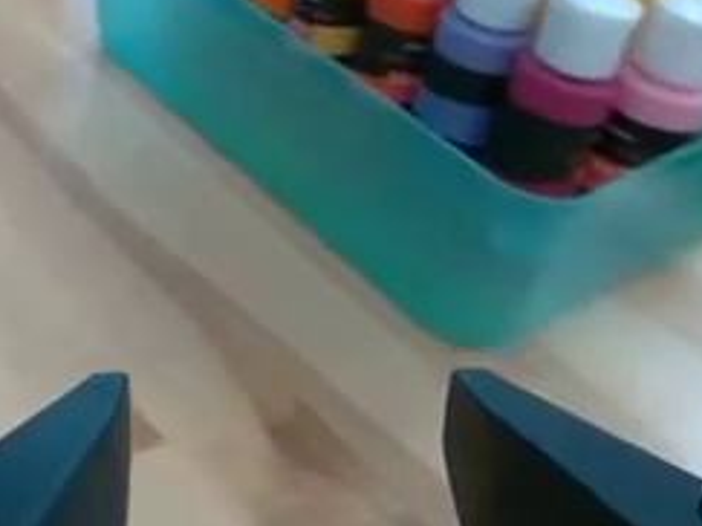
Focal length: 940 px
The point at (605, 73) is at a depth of 30.2cm.
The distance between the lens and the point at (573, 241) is 29.1cm.
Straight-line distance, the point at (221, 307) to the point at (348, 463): 6.9cm.
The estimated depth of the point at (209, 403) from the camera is 26.8cm.
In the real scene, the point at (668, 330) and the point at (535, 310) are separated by 6.4cm, point to point.
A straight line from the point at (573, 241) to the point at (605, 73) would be 5.4cm long.
